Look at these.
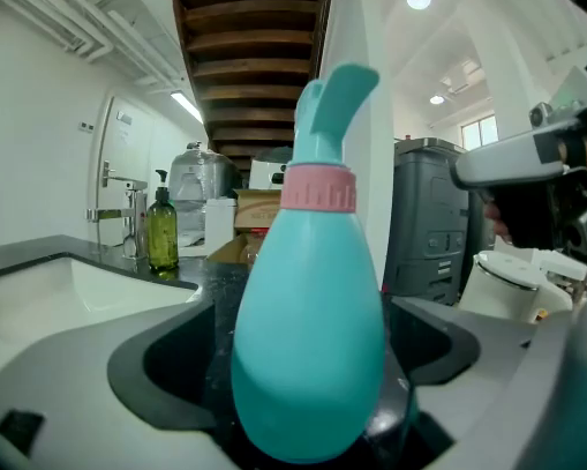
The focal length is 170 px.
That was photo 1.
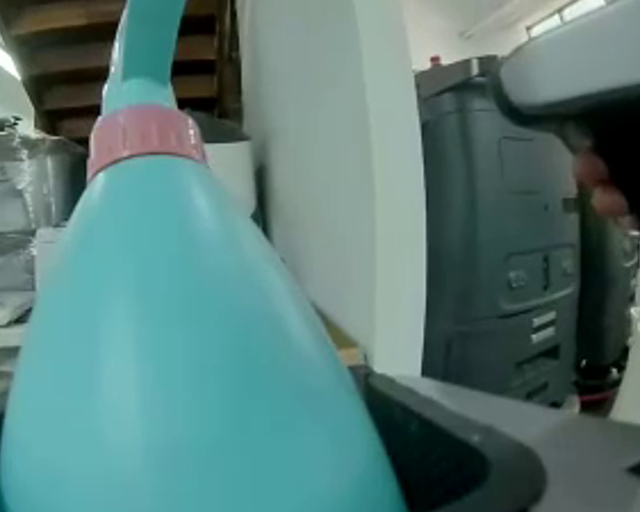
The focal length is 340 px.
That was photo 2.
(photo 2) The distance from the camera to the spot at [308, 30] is 0.76 m.
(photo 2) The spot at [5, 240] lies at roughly 0.98 m from the camera.
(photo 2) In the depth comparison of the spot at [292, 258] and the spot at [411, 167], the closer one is the spot at [411, 167].
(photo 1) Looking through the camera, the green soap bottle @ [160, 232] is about 0.29 m away.
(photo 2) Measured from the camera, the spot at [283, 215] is 1.23 m away.
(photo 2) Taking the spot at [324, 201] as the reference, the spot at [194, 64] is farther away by 1.01 m.
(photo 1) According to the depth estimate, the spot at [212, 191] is 1.40 m from the camera.
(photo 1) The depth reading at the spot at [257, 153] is 2.28 m.
